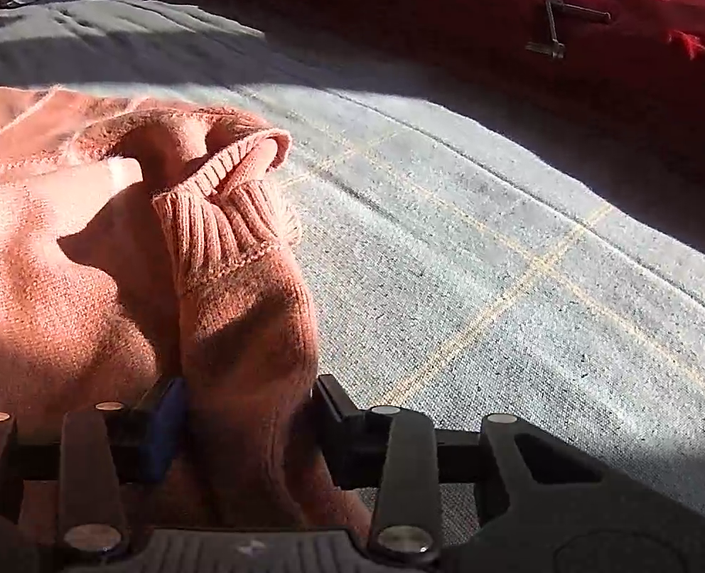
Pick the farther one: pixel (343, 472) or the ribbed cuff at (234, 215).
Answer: The ribbed cuff at (234, 215).
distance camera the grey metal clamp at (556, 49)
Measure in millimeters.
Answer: 445 millimeters.
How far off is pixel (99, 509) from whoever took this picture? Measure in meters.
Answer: 0.060 meters.
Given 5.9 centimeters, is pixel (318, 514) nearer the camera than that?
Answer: No.
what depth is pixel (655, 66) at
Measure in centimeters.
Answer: 39.0 centimeters.
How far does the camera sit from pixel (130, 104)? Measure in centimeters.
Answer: 39.8 centimeters.
